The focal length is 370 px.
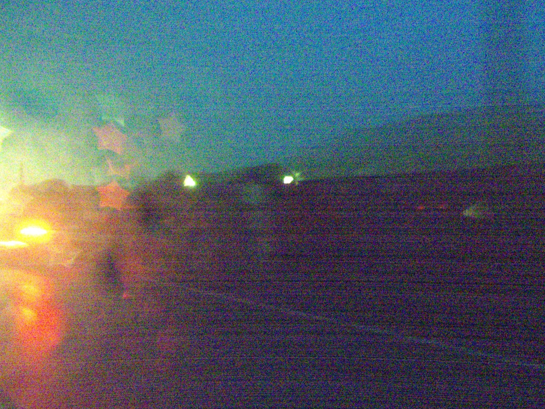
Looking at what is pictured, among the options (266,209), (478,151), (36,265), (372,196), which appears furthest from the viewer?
(36,265)

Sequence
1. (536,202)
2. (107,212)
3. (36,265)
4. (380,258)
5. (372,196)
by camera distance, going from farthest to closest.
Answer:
1. (107,212)
2. (36,265)
3. (372,196)
4. (380,258)
5. (536,202)

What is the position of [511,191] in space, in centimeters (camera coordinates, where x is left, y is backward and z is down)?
(-364, -549, -19)

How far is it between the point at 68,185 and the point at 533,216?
779 inches

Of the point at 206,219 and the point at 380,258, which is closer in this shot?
the point at 380,258

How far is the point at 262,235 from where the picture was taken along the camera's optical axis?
29.7ft

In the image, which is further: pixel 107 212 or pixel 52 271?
pixel 107 212

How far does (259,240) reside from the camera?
30.0 ft

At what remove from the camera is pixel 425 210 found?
6.38 metres

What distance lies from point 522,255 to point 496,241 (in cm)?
40

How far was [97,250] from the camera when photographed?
14719mm

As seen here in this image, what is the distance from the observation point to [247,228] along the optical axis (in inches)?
369

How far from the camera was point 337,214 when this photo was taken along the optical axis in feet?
24.9

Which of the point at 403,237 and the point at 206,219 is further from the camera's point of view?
the point at 206,219

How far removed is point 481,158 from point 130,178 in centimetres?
1422

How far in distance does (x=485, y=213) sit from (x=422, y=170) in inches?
49.0

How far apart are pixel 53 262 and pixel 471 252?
10416mm

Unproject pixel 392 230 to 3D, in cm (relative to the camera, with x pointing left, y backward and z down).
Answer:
(-225, -679, 47)

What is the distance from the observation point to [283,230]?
340 inches

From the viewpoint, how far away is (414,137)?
6.47 m

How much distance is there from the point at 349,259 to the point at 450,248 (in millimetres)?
1705

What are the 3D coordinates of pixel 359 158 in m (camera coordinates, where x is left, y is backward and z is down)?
(-1.73, -7.21, -0.88)

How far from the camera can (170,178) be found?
12173 mm
